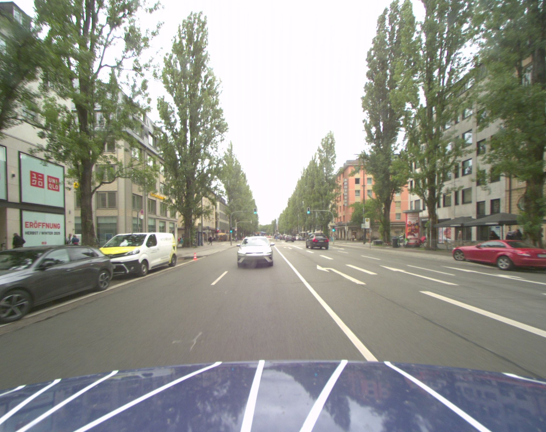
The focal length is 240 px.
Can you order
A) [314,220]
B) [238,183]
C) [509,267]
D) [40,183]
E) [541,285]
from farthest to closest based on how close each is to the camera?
[314,220] > [238,183] > [40,183] > [509,267] > [541,285]

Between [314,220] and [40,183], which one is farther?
[314,220]

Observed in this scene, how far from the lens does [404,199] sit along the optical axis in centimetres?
6067

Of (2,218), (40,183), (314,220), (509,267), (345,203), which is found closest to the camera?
(509,267)

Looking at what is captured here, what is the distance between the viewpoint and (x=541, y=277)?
399 inches

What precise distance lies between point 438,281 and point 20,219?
2503cm

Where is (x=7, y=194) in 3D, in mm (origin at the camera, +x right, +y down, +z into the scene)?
(-17877, -1454, 15768)

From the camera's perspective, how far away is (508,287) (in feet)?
25.7

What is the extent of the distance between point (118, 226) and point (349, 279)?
30.3 m

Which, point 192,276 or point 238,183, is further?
point 238,183

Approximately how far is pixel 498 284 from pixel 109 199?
132 ft

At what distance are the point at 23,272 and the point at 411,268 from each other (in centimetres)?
1464

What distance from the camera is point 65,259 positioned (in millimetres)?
5959

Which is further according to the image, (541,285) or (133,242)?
(133,242)

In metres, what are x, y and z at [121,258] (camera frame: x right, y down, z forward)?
(-5.82, 1.61, 8.97)

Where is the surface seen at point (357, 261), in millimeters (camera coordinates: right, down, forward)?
(4934, 2743, 14547)

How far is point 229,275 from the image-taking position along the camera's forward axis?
10.3 metres

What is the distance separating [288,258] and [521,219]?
14218 millimetres

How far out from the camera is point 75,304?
6.06 meters

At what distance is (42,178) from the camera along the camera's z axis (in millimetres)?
18562

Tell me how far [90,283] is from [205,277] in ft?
13.5

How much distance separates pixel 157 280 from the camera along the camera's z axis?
9373 mm

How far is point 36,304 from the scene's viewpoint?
484cm
